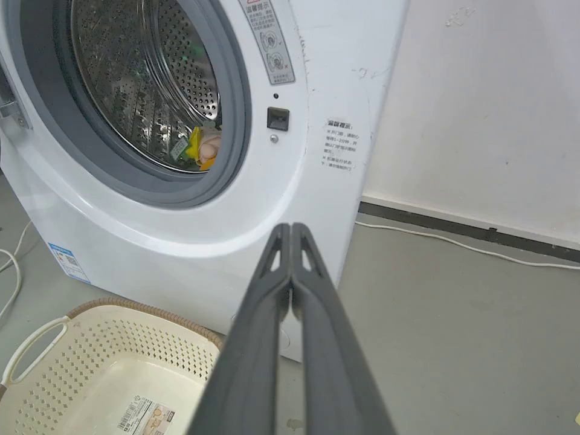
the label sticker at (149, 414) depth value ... 49.1 cm
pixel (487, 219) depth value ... 81.9 cm
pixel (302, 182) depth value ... 31.0 cm
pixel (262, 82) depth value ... 28.2 cm
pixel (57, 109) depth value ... 40.6 cm
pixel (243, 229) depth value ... 40.7 cm
